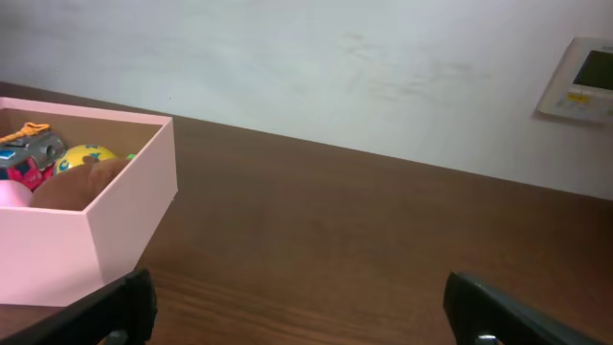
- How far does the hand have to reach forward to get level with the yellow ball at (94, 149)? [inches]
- 10.0 inches
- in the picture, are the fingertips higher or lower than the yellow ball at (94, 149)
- Lower
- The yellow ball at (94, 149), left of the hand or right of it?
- Left
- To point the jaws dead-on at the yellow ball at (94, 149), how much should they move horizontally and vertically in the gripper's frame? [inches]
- Left 9.4 inches, then down 2.0 inches
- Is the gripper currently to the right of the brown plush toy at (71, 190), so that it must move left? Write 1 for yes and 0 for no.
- 1
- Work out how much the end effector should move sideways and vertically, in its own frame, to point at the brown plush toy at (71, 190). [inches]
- Left 8.1 inches, then down 2.2 inches
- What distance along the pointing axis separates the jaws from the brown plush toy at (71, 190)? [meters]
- 0.167 meters
